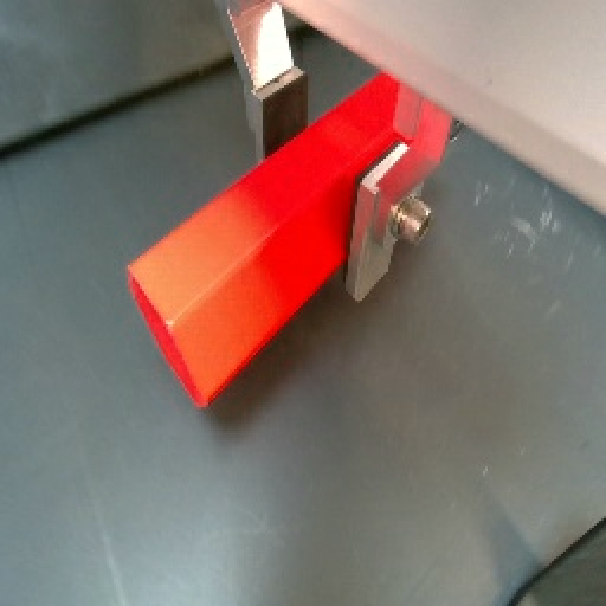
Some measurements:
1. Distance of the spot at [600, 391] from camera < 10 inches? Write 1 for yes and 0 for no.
1
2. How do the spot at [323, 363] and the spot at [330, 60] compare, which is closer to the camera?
The spot at [323, 363].
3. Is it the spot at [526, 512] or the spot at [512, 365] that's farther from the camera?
The spot at [512, 365].
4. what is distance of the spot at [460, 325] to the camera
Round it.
6 inches.
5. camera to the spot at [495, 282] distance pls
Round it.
7 inches.
